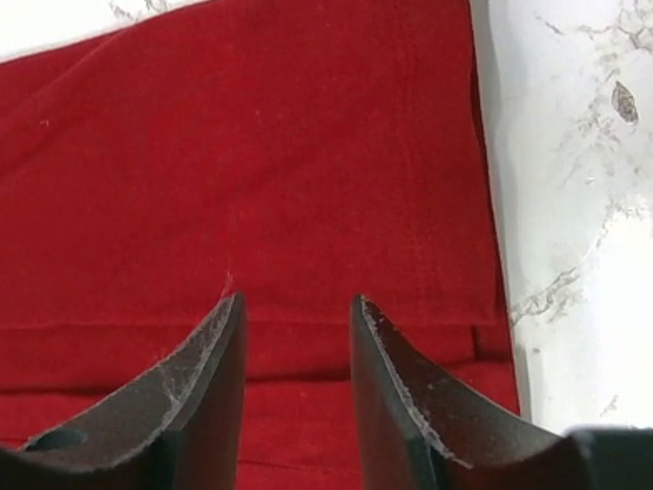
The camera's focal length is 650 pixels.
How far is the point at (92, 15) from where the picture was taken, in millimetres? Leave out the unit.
249
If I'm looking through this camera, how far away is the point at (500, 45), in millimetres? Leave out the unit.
204
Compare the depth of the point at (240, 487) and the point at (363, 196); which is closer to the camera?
point at (363, 196)
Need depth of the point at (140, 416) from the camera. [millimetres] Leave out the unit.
83
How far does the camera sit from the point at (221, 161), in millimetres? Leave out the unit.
234
